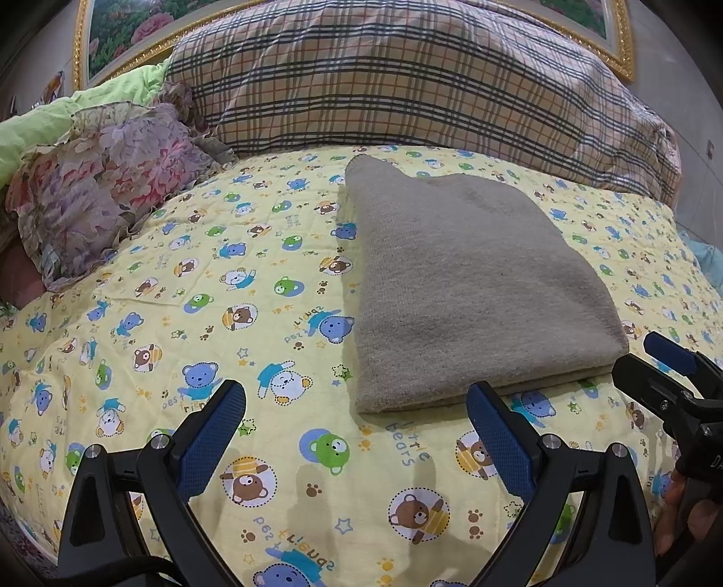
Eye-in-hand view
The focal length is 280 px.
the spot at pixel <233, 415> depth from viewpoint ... 0.100m
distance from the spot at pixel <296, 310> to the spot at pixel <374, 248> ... 0.080m
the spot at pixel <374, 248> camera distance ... 0.193m
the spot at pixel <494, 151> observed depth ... 0.452m
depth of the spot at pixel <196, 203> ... 0.359m
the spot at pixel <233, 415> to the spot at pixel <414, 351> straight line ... 0.099m
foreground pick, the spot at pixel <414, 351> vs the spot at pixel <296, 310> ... The spot at pixel <414, 351>
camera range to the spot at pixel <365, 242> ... 0.202m
